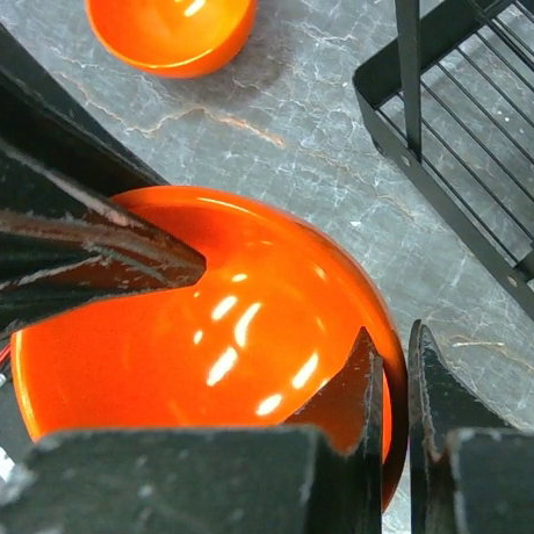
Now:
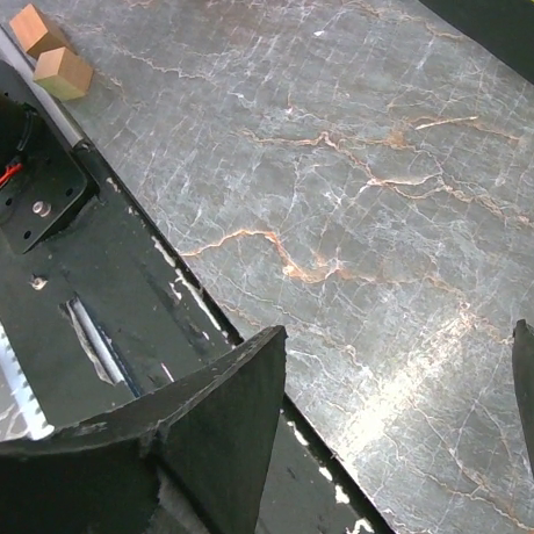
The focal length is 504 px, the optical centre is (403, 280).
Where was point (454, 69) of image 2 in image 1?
[484, 293]
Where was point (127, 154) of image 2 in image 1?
hidden
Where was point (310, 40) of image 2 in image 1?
[347, 229]
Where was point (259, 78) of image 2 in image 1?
hidden
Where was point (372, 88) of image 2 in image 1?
[411, 297]
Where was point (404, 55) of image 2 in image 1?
[439, 268]
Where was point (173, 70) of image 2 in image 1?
hidden
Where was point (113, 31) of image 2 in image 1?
hidden
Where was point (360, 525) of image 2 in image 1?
out of view
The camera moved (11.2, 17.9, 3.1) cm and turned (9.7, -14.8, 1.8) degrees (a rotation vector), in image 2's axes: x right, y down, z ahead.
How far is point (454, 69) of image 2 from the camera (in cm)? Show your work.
Match in image 1: (484, 293)
Lens distortion: small
Corrected for the turn = (484, 293) rotated by (-9.7, 14.8, -1.8) degrees = (632, 380)
Shift in y = 380 - 69 = 311 px
Pixels from centre = 380 - 280 = 100 px
Depth = (focal length × move down - pixels from centre × move ahead) / shift = (504 × 17.9 - 100 × 3.1) / 311 = (9021.6 - 310) / 311 = 8711.6 / 311 = 28.0 cm
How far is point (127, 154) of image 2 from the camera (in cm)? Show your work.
Match in image 1: hidden, so can't triangulate
Estimated depth ≈ 34.4 cm
